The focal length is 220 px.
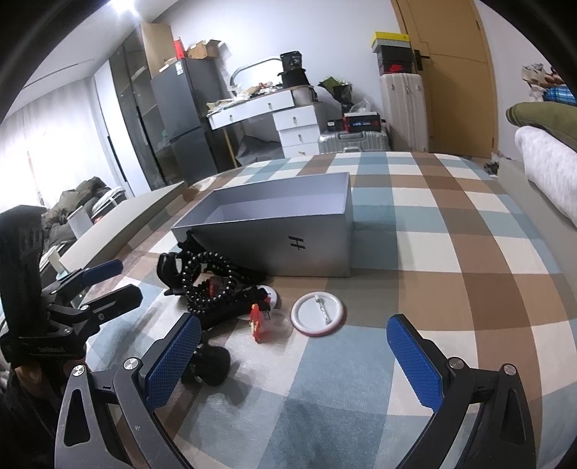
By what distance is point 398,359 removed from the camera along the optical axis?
0.290ft

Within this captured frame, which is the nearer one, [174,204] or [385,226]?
[385,226]

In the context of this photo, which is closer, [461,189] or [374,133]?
[461,189]

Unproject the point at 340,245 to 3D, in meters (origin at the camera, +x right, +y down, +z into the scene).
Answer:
(0.036, -0.004, 0.173)

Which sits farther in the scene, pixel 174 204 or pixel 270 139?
pixel 270 139

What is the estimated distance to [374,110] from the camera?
5.102 ft

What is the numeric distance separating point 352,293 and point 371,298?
1.7 centimetres

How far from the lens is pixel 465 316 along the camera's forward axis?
0.128 m

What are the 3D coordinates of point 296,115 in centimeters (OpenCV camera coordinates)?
(1.1, -101.4, 146.2)

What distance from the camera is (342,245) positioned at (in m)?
0.172

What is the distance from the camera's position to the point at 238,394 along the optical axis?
125 mm

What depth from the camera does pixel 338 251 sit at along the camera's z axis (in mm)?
177

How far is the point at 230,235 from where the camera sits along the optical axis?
0.641 feet

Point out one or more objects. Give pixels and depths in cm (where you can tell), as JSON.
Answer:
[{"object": "white round pin badge", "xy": [317, 314], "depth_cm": 16.6}, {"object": "open grey box", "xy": [274, 231], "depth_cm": 18.0}, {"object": "black beaded coil bracelet", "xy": [205, 285]}, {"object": "red charm", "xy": [258, 321], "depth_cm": 15.5}]

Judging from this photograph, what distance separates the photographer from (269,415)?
11.1 centimetres

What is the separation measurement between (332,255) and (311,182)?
0.096 meters

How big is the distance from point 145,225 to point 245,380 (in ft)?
1.331

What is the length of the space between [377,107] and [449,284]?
76.54 inches
